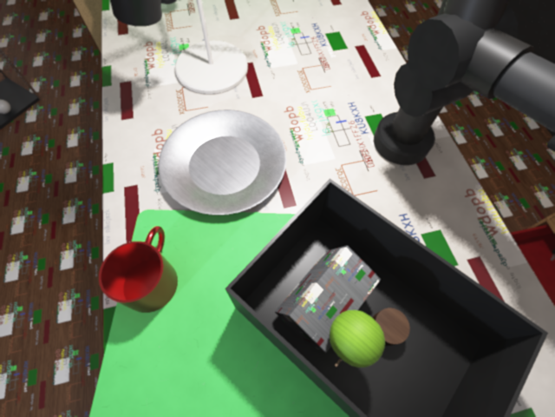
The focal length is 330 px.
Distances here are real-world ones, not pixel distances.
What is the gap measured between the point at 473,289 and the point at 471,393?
0.423ft

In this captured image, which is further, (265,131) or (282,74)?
(282,74)

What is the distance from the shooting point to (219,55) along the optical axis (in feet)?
2.332

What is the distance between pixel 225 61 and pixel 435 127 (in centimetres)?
45.5

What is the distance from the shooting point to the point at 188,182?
0.571 m

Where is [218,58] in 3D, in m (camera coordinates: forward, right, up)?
(0.706, -0.128, 0.323)

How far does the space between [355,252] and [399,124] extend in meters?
0.232

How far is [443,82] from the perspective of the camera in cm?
38.6

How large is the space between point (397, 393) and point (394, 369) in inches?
1.09

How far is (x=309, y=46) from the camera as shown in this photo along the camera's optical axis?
29.49 inches

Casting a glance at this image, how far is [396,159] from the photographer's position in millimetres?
589

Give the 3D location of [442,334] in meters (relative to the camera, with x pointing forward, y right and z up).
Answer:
(0.466, 0.236, -0.180)

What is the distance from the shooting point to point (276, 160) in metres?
0.585

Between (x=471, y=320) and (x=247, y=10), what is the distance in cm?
80.6

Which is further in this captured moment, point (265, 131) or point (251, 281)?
point (265, 131)

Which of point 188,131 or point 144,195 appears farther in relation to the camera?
point 188,131

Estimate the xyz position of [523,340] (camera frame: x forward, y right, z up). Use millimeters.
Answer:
(381, 286, -153)

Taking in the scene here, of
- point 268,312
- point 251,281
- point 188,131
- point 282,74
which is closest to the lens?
point 251,281

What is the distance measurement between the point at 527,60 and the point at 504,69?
0.068 feet

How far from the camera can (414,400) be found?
42.9cm

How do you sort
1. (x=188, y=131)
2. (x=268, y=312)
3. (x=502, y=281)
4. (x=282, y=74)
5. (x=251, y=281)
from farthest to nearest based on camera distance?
(x=282, y=74)
(x=188, y=131)
(x=502, y=281)
(x=268, y=312)
(x=251, y=281)

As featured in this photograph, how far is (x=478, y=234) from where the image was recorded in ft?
1.779

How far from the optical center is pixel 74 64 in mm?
1576
